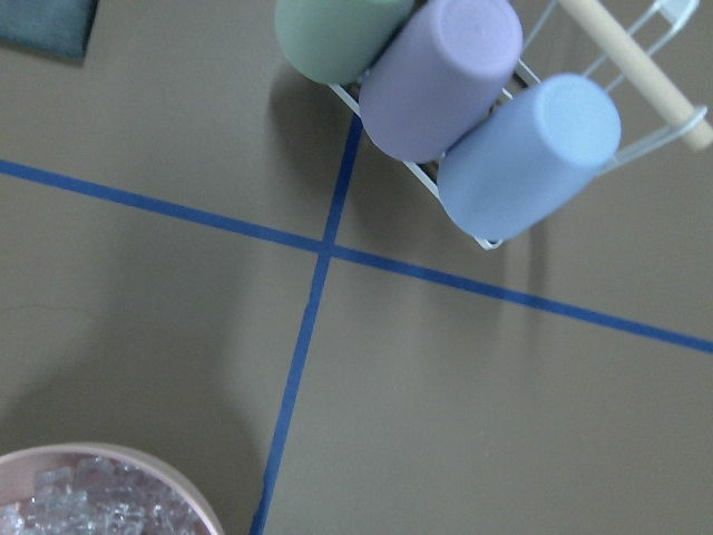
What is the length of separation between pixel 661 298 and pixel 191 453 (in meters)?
0.41

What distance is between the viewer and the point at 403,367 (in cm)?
41.1

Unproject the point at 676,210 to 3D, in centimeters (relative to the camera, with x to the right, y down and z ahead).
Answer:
(27.9, -4.9, 45.0)

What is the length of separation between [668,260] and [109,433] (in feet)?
1.56

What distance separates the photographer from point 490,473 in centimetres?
41.3

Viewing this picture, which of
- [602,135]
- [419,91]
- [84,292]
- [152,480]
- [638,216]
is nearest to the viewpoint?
[602,135]

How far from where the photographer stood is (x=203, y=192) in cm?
40.2

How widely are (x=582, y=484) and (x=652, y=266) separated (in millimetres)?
193

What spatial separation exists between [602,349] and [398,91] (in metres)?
0.28

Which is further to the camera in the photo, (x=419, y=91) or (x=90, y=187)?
(x=90, y=187)

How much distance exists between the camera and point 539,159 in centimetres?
27.8

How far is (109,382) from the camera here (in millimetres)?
383

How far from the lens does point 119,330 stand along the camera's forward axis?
1.269 ft

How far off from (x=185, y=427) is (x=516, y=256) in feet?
0.97

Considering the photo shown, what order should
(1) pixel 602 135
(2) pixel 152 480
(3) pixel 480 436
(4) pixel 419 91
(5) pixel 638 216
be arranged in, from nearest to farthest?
(1) pixel 602 135 → (4) pixel 419 91 → (2) pixel 152 480 → (3) pixel 480 436 → (5) pixel 638 216

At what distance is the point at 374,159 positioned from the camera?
1.380 ft

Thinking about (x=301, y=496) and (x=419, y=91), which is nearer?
(x=419, y=91)

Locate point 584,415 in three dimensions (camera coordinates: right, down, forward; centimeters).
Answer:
(18.7, 12.4, 42.6)

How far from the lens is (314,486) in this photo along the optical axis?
0.40 metres

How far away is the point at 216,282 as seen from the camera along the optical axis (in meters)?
0.40

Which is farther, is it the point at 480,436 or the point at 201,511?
the point at 480,436

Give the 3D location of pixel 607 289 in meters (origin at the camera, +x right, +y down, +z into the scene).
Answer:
(0.212, 0.020, 0.437)

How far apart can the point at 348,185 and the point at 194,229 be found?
12.5 centimetres
